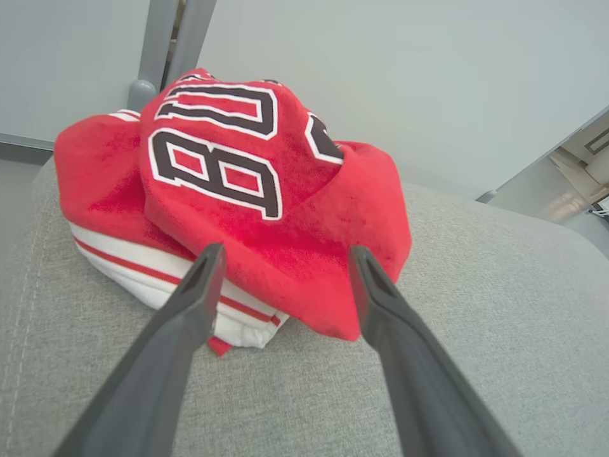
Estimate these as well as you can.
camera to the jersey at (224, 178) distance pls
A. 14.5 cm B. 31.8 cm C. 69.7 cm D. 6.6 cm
A
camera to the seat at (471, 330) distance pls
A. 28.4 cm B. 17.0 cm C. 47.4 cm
A
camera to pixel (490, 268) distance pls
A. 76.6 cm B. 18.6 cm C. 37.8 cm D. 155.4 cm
C
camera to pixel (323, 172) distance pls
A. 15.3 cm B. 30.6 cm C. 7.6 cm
A
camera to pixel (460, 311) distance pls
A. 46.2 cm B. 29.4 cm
B
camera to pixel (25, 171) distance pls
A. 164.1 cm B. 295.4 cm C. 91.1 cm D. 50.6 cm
D
